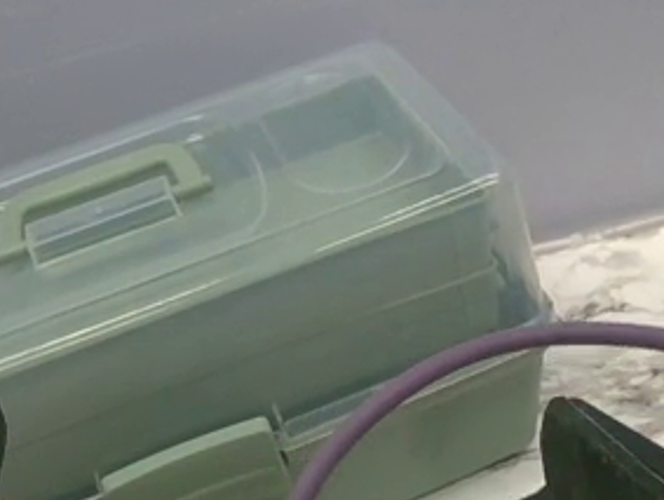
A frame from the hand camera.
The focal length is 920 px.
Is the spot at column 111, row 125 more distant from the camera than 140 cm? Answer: No
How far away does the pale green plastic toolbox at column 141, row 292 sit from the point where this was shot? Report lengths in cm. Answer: ~43.9 cm
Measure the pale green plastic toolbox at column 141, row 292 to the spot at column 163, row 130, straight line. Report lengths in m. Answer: ~0.143 m
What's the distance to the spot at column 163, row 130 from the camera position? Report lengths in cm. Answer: ~54.8 cm
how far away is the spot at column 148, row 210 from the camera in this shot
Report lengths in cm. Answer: ~48.7 cm
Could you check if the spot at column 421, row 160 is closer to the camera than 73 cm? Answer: Yes
